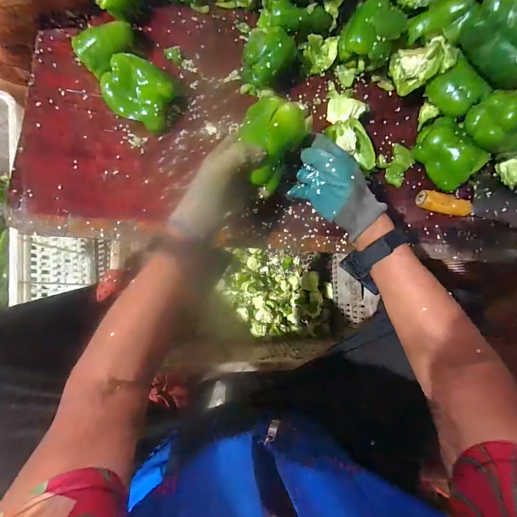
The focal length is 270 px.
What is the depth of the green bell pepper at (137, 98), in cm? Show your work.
Edges: (100, 76), (167, 110)
Physical span ≈ 12.3 cm
Span in pixels = √((167 − 100)² + (110 − 76)²) = 75 px
Distance = focal length × physical span / span in pixels = 270 × 12.3 / 75 = 44.3 cm
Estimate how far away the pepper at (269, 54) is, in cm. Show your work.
Edges: (269, 27), (269, 87)
Physical span ≈ 10.1 cm
Span in pixels = 87 − 27 = 60 px
Distance = focal length × physical span / span in pixels = 270 × 10.1 / 60 = 45.5 cm
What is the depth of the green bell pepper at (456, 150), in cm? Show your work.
Edges: (422, 129), (470, 177)
Physical span ≈ 11.3 cm
Span in pixels = √((470 − 422)² + (177 − 129)²) = 68 px
Distance = focal length × physical span / span in pixels = 270 × 11.3 / 68 = 44.9 cm
